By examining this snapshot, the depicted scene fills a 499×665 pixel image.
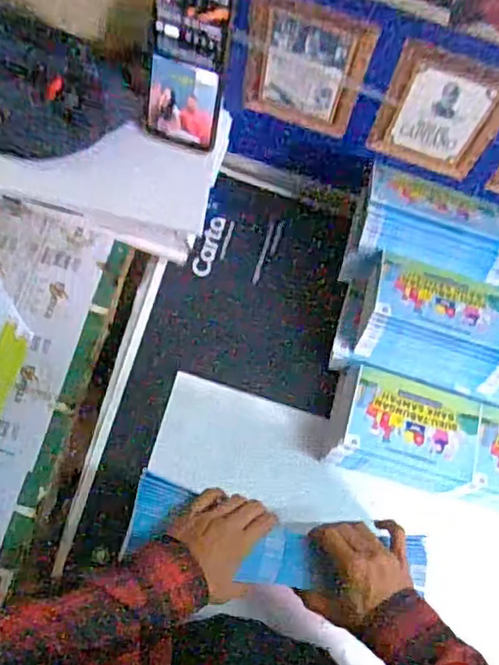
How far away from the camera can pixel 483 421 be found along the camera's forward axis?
0.69m

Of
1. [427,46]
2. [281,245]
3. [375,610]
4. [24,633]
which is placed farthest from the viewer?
[281,245]

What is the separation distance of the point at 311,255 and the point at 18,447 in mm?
438

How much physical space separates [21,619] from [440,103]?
0.63 m

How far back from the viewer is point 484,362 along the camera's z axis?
67.4cm

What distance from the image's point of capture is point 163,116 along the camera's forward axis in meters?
0.71

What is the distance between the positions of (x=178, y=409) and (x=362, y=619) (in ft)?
1.14

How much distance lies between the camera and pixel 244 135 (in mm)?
834

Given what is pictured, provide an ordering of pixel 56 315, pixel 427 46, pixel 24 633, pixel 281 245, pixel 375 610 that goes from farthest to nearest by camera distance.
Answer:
pixel 281 245, pixel 56 315, pixel 427 46, pixel 375 610, pixel 24 633

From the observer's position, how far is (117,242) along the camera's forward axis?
0.75m

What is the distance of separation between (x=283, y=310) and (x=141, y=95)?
282 mm

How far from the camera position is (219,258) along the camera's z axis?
0.80 m

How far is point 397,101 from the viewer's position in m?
0.70

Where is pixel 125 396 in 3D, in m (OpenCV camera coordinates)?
(-0.151, 0.084, 0.719)

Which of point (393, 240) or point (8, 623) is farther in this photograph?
point (393, 240)

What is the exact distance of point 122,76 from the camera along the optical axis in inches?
28.69

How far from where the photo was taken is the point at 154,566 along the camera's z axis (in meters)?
0.48

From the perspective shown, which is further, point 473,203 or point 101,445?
point 473,203

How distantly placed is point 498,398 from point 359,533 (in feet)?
0.90

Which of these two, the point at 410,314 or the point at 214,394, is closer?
the point at 410,314

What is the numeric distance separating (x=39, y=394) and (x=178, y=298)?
0.21 m

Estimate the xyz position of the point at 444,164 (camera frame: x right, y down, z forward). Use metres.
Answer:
(0.228, -0.182, 0.753)

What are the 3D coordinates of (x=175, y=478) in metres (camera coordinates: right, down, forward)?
(-0.091, 0.180, 0.697)
